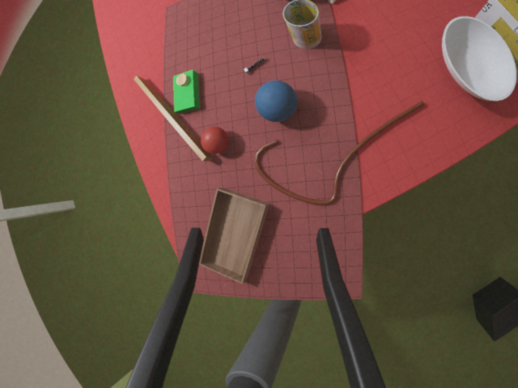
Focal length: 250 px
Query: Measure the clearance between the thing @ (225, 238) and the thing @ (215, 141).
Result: 5.0 centimetres
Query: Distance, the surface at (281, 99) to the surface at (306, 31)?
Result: 10.1 centimetres
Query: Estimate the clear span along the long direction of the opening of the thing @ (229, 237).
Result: 12.0 centimetres
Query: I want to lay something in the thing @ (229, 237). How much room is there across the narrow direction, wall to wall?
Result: 7.1 centimetres
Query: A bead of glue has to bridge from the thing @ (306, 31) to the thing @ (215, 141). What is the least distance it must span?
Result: 16.6 centimetres
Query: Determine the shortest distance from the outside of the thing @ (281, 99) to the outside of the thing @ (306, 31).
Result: 6.9 centimetres
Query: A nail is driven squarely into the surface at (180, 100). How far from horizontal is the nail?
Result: 90 deg
